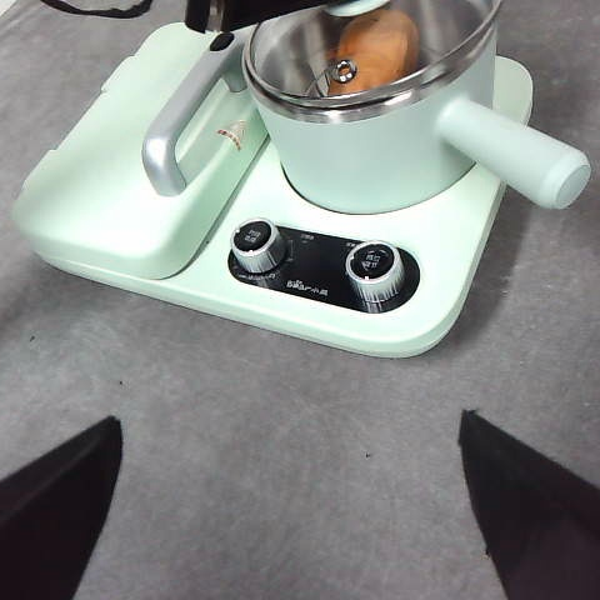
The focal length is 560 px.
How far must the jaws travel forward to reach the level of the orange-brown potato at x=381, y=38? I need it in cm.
27.7 centimetres.
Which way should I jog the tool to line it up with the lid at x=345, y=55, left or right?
Right.
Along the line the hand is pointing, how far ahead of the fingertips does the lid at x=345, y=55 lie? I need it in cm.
27.7 centimetres.
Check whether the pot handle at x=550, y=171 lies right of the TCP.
Yes.
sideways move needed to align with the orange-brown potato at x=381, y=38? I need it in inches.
Right by 2.2 inches.
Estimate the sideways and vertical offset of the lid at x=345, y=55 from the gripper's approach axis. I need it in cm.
Right by 3.4 centimetres / up by 8.6 centimetres.
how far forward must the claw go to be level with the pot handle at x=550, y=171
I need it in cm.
17.4 centimetres.
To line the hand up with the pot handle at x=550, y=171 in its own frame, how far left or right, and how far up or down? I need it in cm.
Right by 12.6 centimetres / up by 3.0 centimetres.
